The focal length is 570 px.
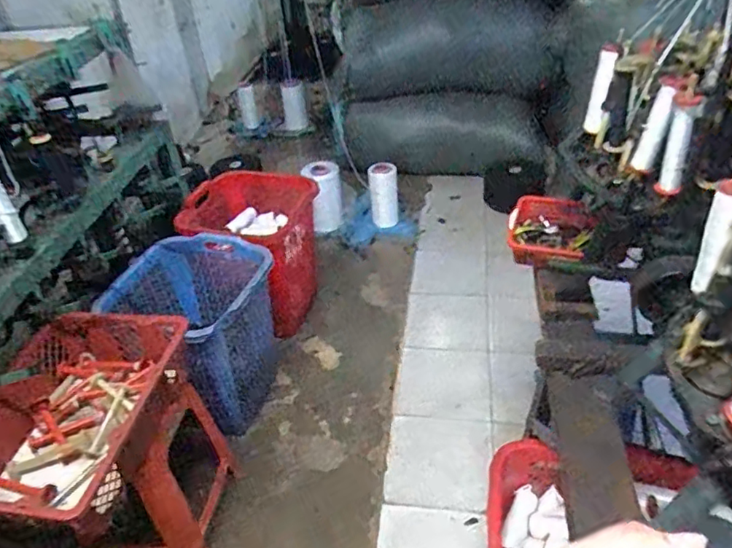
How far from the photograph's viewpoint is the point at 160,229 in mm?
1746

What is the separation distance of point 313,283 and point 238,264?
0.401 m

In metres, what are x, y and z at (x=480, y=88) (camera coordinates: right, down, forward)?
(0.525, -0.849, 2.587)

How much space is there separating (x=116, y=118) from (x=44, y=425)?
2.724 ft

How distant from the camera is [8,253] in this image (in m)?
1.137

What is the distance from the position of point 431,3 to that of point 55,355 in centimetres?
221.2

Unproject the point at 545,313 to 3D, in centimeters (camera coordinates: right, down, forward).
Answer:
(33.2, 7.3, 104.6)

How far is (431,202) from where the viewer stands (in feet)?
8.174

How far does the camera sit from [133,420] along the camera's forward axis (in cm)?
114.0

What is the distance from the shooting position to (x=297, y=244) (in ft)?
6.008

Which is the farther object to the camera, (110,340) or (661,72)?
(110,340)

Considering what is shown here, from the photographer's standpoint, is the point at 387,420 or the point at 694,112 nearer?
the point at 694,112

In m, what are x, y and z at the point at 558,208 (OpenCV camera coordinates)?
(0.390, -0.133, 1.149)

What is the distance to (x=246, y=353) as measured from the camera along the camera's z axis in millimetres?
1655

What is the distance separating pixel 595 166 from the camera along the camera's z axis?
39.93 inches

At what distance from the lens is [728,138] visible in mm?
831

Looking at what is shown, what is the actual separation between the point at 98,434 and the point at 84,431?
0.052 m

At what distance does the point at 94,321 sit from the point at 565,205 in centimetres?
104.2

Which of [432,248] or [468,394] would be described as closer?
[468,394]

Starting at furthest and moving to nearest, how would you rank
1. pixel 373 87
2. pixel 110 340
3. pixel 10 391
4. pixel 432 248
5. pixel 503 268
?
pixel 373 87
pixel 432 248
pixel 503 268
pixel 110 340
pixel 10 391

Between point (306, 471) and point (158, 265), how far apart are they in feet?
2.334

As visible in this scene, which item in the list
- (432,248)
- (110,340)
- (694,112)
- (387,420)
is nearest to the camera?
(694,112)

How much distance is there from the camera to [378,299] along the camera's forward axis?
2178mm
